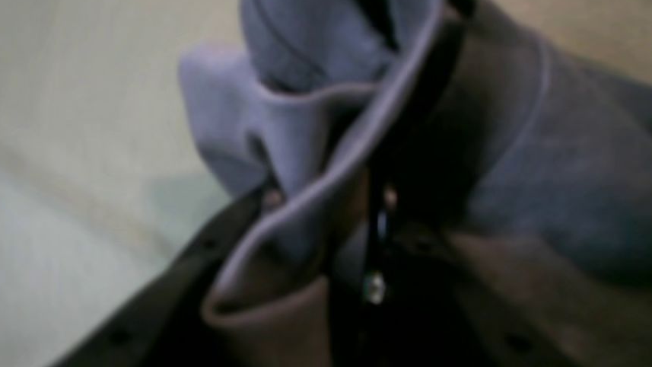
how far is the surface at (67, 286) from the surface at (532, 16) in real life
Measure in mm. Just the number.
230
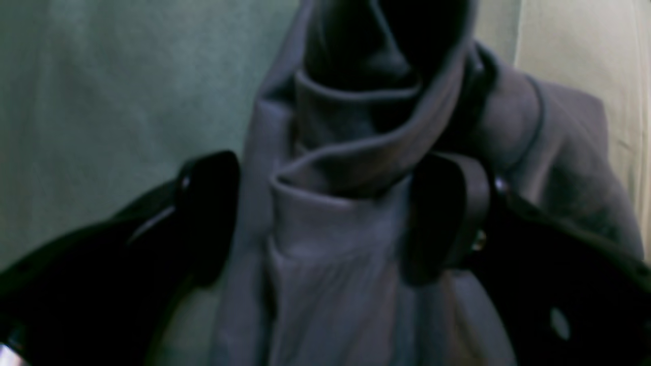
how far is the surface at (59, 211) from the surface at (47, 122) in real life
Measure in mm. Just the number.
29
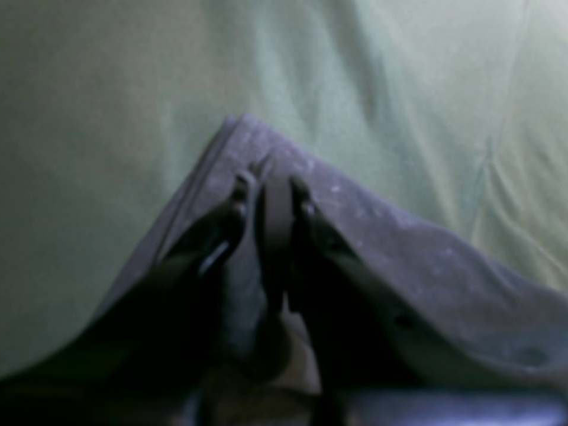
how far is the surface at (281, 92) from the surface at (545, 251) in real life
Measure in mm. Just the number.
194
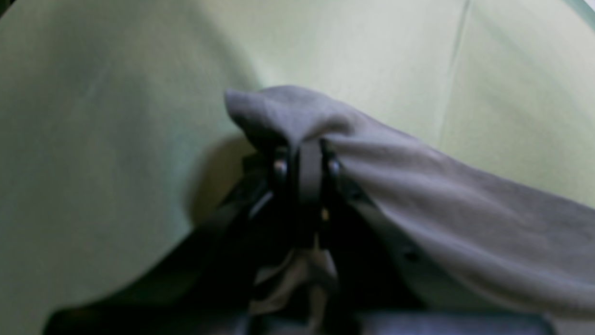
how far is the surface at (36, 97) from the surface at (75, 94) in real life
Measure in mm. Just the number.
22
